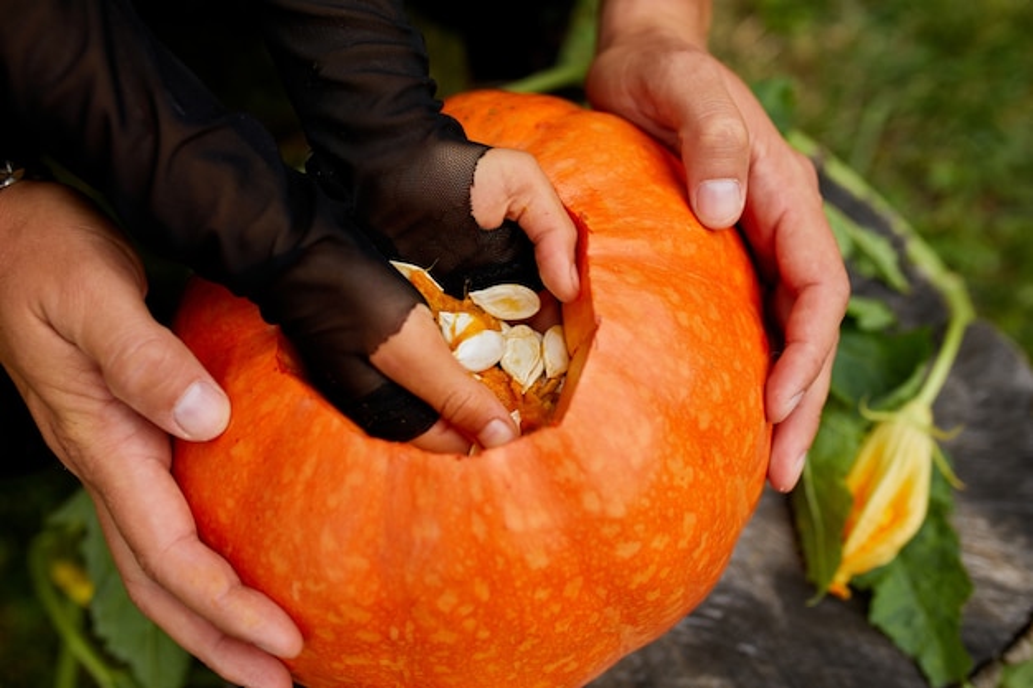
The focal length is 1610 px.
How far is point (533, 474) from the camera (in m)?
0.448
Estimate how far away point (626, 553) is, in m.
0.461
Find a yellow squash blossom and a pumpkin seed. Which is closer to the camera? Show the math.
Yellow squash blossom: at (886, 492), depth ≈ 58.3 cm
Pumpkin seed: at (507, 301), depth ≈ 49.3 cm
Depths: 49.3 < 58.3
Closer to the camera: pumpkin seed
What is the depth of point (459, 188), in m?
0.484
